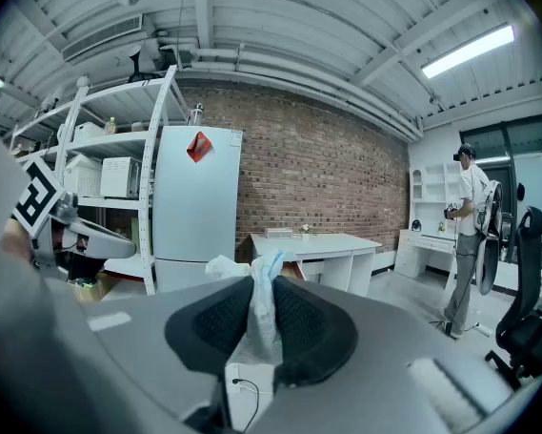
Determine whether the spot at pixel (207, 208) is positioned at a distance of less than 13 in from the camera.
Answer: no
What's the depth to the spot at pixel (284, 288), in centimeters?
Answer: around 10.1 cm
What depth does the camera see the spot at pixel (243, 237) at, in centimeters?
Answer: around 147.2 cm
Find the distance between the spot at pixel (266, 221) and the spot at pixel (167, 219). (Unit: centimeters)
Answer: around 96.2 cm
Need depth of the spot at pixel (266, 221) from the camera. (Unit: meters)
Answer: around 1.517 m
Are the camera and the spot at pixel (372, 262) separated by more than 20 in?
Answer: yes
